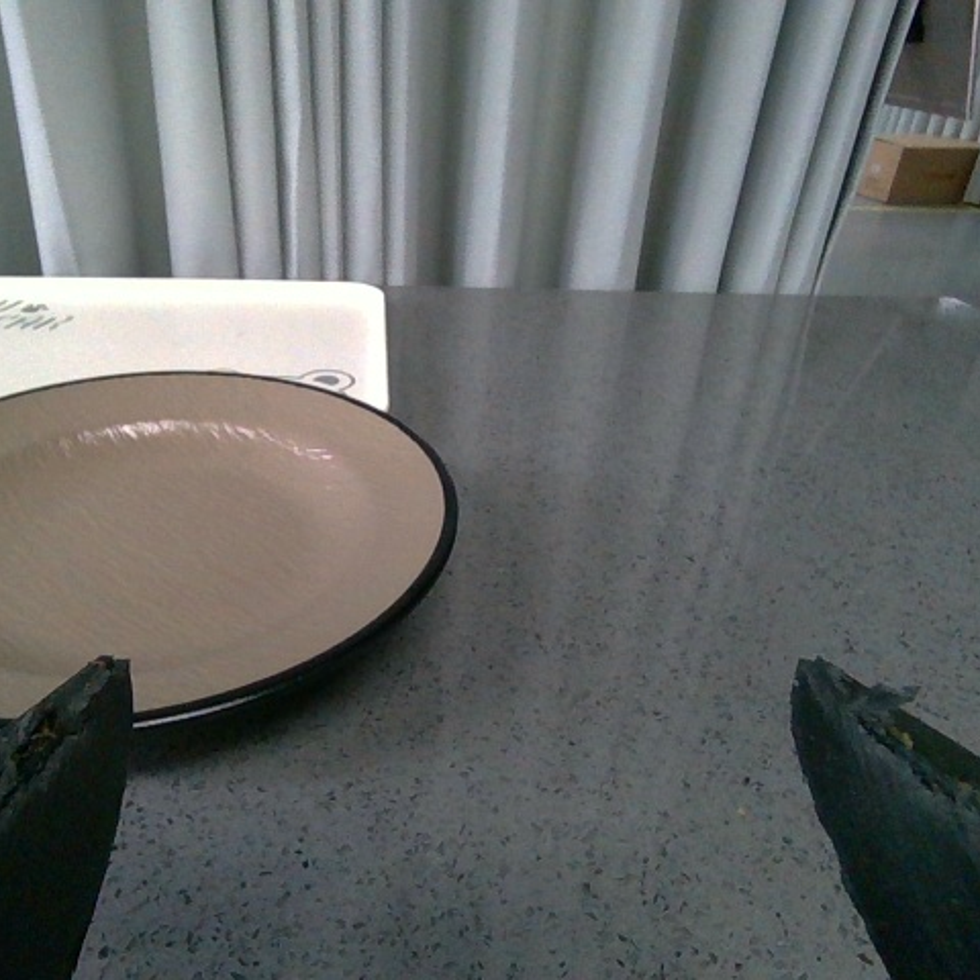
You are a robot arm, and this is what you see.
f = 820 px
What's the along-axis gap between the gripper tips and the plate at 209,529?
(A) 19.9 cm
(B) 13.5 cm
A
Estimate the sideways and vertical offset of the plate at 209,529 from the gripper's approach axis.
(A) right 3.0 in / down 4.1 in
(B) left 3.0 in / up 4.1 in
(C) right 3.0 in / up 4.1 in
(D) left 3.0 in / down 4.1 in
D
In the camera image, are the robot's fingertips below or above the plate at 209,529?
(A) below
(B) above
A
